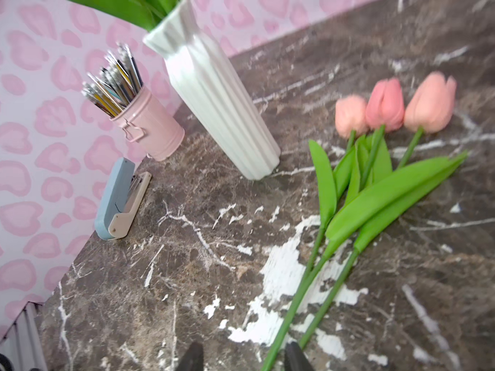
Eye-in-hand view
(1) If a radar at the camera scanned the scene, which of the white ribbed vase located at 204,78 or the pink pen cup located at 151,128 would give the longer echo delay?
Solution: the pink pen cup
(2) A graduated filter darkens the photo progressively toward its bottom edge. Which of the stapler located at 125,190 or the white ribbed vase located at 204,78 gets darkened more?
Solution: the stapler
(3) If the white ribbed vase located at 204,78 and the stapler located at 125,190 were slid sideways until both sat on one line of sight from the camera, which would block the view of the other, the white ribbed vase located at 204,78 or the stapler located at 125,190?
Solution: the white ribbed vase
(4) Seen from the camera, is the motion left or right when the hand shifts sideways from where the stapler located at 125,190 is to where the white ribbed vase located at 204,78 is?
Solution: right
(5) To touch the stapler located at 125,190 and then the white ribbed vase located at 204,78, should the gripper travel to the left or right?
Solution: right
